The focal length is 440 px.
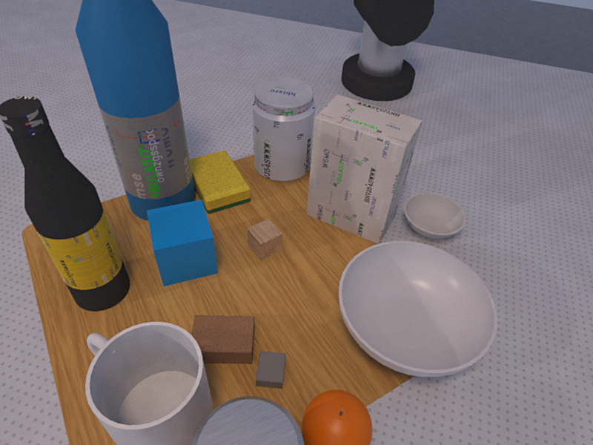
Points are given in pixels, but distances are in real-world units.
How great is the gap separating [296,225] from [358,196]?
96mm

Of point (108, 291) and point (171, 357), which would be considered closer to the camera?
point (171, 357)

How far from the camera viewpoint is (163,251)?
461 millimetres

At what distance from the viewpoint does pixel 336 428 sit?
0.347 metres

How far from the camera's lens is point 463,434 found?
0.402m

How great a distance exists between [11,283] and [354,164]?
411mm

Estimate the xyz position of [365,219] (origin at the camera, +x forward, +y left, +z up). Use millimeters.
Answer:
(544, -85, 4)

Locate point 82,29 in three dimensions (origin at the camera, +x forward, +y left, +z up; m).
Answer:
(0.410, 0.200, 0.180)

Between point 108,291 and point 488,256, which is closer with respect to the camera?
point 108,291

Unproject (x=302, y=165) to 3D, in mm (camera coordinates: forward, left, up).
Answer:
(626, -9, 81)

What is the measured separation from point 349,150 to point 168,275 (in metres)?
0.246

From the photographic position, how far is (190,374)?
1.381ft

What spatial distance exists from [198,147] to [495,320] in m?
0.484

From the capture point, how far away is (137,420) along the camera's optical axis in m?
0.393

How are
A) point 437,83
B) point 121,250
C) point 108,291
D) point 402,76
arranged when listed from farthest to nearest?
1. point 437,83
2. point 402,76
3. point 121,250
4. point 108,291

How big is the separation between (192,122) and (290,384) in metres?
0.483

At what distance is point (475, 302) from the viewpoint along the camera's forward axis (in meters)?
0.469

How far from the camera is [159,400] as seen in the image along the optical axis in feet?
1.332

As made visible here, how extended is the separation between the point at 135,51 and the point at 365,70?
19.73 inches

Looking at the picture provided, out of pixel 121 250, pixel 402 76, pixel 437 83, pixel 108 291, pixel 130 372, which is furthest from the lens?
pixel 437 83

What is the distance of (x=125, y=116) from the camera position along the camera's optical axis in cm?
46.0

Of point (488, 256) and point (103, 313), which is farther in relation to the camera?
point (488, 256)

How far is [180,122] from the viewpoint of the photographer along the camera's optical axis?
507 millimetres
